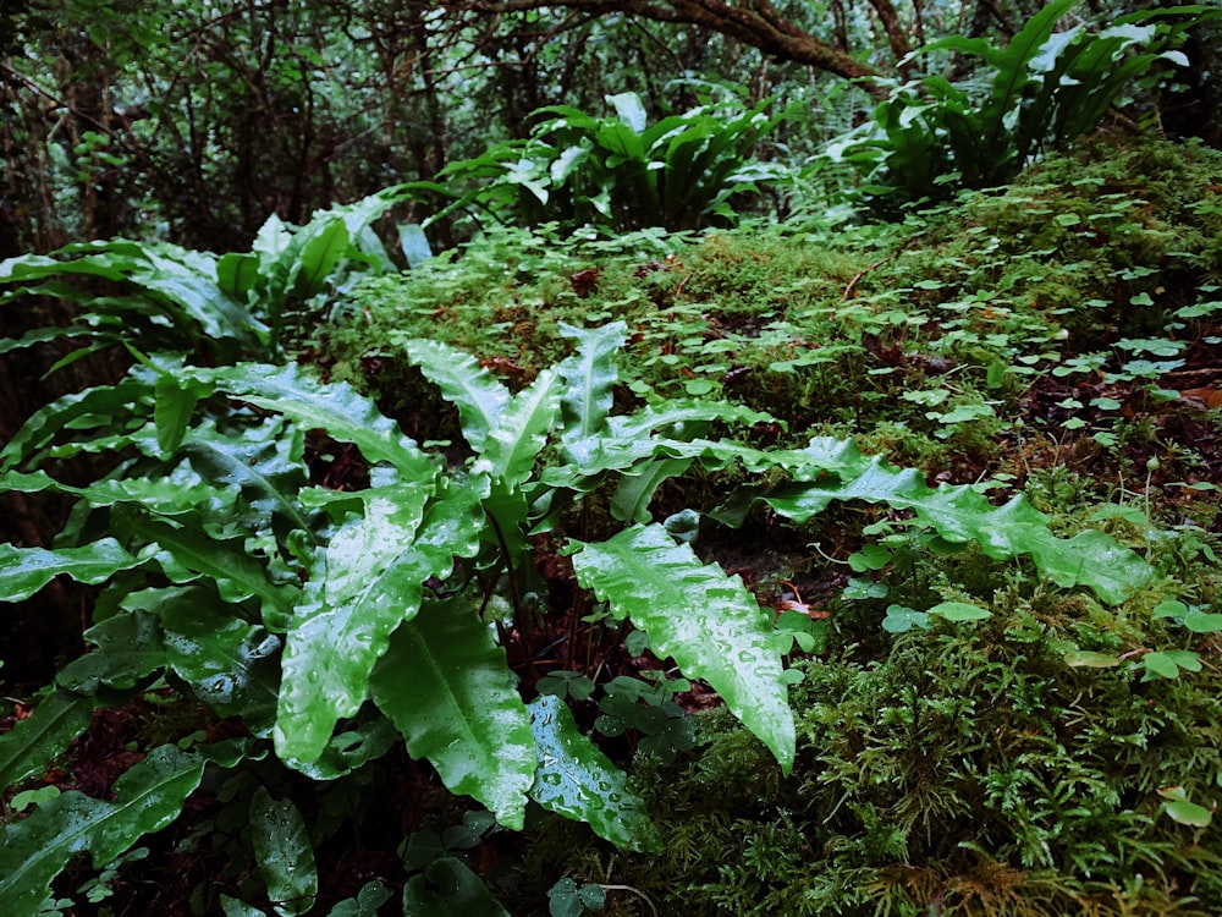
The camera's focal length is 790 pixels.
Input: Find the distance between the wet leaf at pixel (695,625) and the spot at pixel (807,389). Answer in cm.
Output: Best guess: 41.2cm.
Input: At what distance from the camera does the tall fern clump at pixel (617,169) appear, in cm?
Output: Approximately 138.2cm.
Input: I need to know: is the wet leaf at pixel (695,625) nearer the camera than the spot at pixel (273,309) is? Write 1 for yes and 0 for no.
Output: 1
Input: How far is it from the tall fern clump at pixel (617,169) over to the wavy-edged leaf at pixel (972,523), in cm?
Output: About 106.8cm, straight-line.
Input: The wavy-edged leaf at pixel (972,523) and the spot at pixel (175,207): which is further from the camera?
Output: Farther: the spot at pixel (175,207)
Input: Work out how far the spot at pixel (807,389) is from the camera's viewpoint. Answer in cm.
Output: That's 78.2cm.
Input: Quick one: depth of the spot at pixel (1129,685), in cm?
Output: It's 40.9cm away.
